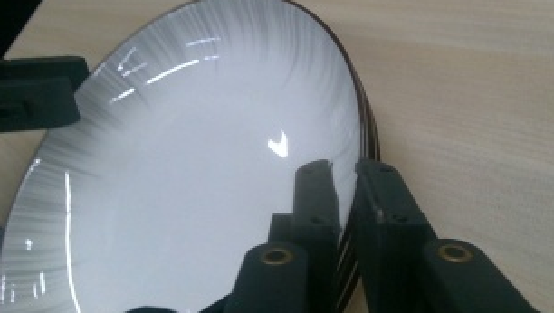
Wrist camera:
In this image, the depth of pixel [428, 243] is roughly 2.8 inches.
Looking at pixel [415, 147] and pixel [247, 66], the camera sits closer to pixel [415, 147].
The depth of pixel [225, 37] is 7.9 inches.
From the viewpoint of this photo, pixel [254, 286] is 2.4 inches away.
Seen from the camera, pixel [40, 272] lies at a depth of 7.6 inches.
